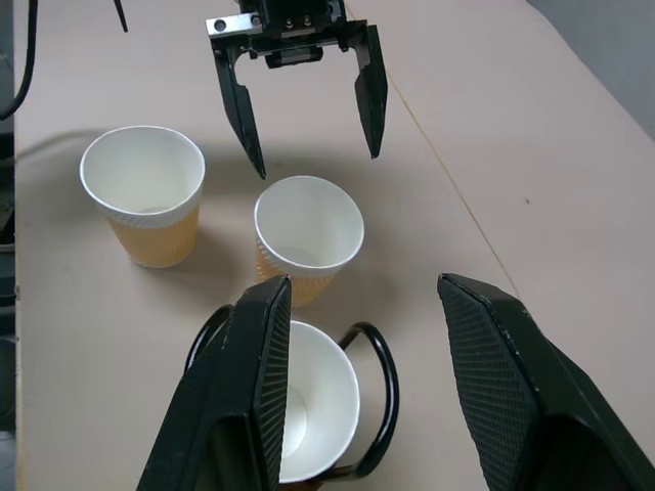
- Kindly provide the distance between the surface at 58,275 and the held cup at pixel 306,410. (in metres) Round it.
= 0.20
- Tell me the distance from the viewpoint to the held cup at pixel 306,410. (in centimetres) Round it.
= 27
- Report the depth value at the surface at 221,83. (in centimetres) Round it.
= 23
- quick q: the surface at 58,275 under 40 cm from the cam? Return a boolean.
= true
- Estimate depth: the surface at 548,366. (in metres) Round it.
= 0.06
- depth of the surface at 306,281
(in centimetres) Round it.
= 27
